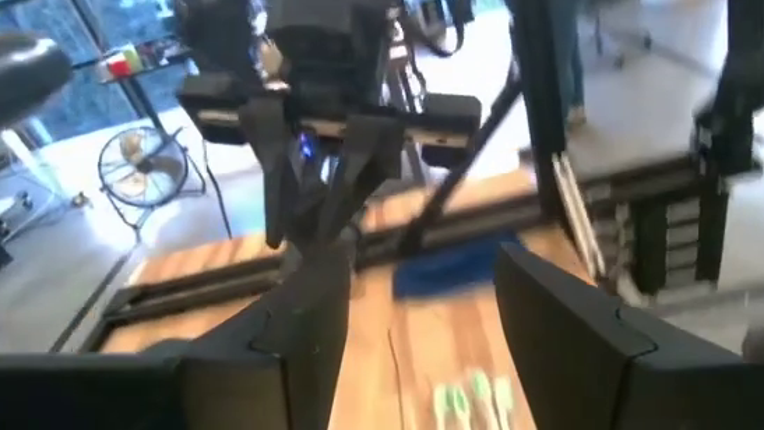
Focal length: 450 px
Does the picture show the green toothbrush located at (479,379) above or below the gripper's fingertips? below
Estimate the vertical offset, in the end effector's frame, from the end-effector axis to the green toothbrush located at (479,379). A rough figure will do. 29 centimetres down
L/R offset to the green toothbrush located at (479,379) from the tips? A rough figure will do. 8 centimetres to the right
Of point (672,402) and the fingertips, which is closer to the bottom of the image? point (672,402)
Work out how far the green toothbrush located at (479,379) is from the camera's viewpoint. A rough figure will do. around 46 centimetres
